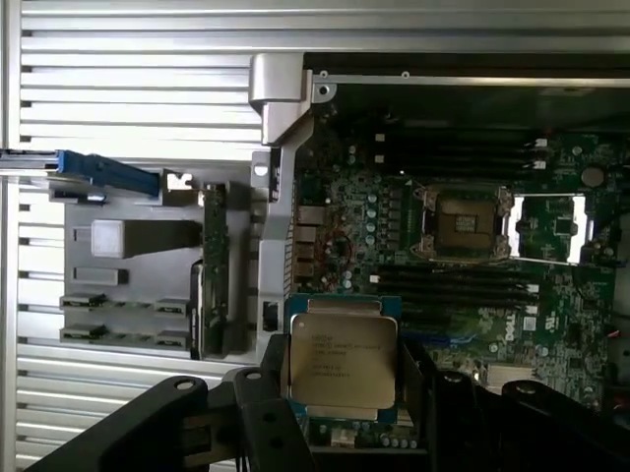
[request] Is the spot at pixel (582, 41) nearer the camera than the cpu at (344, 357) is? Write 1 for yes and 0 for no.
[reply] 0
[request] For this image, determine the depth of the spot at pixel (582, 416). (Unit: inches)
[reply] About 3.3 inches.
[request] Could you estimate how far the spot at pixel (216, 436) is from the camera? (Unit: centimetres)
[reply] About 9.6 centimetres.
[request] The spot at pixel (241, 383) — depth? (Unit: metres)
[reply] About 0.102 metres.
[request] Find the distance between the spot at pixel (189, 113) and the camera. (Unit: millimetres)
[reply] About 423 millimetres.
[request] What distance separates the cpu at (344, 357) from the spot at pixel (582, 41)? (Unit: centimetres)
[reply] About 41.9 centimetres.
